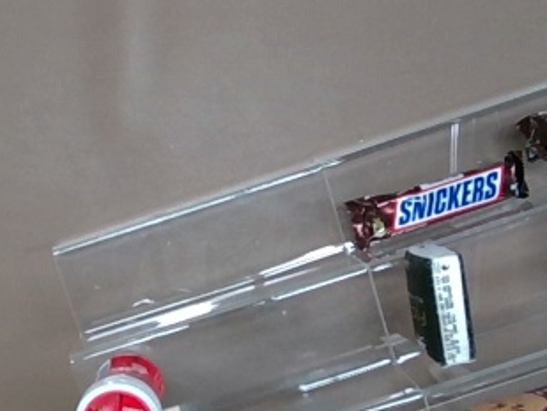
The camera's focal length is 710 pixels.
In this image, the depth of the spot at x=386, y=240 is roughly 54.9 cm.
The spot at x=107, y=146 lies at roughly 57.2 cm from the camera.
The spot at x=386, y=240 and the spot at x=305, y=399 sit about 14.9 cm from each other.
